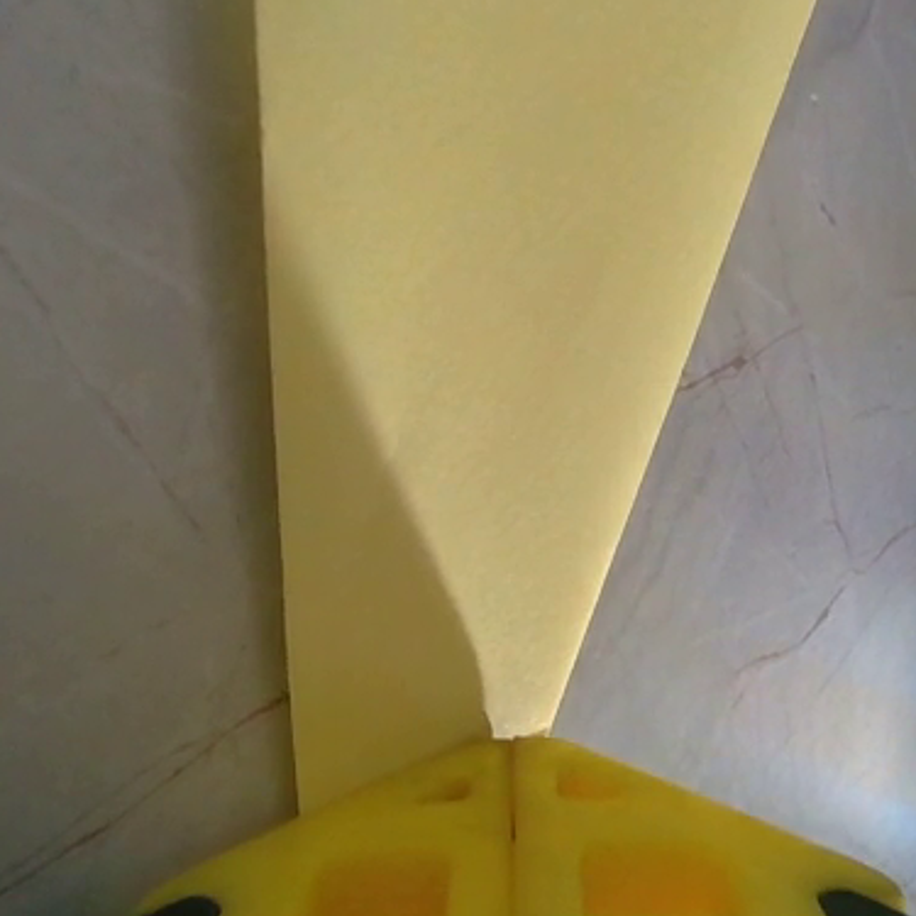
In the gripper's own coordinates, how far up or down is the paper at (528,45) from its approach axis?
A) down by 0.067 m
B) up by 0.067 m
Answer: B
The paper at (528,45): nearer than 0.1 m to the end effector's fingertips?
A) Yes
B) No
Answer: A
